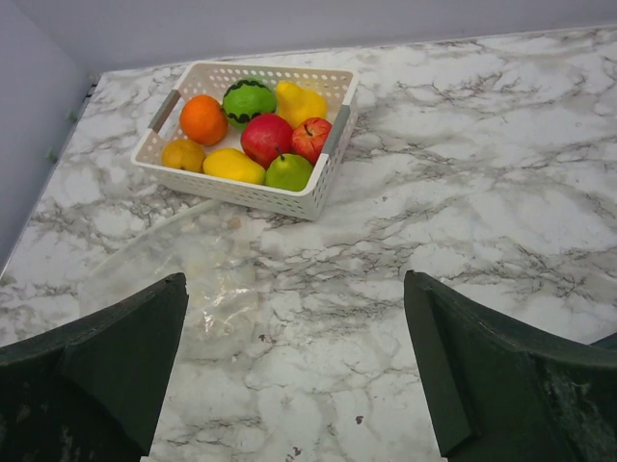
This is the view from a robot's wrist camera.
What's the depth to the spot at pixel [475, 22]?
Depth: 57.6 cm.
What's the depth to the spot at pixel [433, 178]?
Depth: 50.8 cm.
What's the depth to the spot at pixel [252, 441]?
Depth: 43.8 cm.
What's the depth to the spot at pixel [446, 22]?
Depth: 58.6 cm.
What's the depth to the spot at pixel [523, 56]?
Depth: 54.8 cm.
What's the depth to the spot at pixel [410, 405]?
Depth: 40.8 cm.
